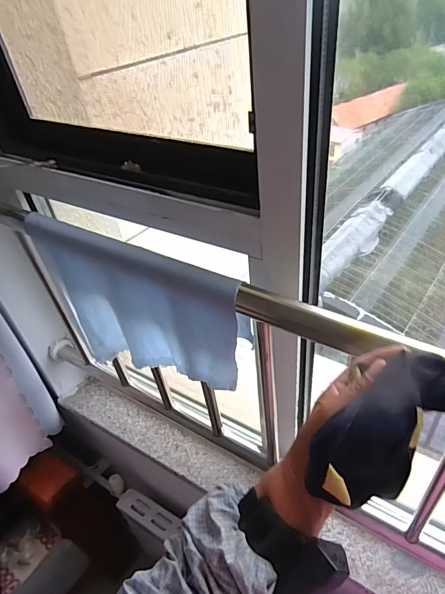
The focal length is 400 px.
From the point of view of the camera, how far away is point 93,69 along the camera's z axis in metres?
0.592

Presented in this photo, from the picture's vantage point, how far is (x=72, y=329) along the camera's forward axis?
0.853 meters

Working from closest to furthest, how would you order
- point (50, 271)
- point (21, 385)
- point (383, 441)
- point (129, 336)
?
1. point (383, 441)
2. point (129, 336)
3. point (50, 271)
4. point (21, 385)

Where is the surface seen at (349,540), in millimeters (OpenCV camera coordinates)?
(232, 444, 641)

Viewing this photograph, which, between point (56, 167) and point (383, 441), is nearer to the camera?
point (383, 441)

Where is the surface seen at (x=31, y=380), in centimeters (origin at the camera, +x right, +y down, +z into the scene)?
(-41.7, 19.4, 89.3)

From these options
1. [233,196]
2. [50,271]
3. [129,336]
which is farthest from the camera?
[50,271]

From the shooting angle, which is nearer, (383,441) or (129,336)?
(383,441)

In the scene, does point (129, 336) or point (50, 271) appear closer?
point (129, 336)

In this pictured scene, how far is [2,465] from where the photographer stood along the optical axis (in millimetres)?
838

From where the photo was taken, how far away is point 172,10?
0.482m

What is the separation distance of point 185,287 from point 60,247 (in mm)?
244

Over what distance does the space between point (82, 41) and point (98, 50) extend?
2.6 cm

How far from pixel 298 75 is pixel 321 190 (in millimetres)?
117

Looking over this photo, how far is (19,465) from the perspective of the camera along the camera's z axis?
878mm

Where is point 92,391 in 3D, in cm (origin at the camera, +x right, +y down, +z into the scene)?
(-32.7, 24.9, 101.2)

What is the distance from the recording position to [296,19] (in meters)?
0.346

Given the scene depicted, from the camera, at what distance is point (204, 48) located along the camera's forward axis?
1.576 ft

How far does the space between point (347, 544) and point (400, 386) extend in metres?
0.528

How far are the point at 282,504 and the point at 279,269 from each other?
0.273m

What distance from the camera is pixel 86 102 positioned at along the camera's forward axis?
637 millimetres

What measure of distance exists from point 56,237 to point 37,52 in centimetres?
24.9

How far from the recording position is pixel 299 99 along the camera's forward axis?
37.2cm
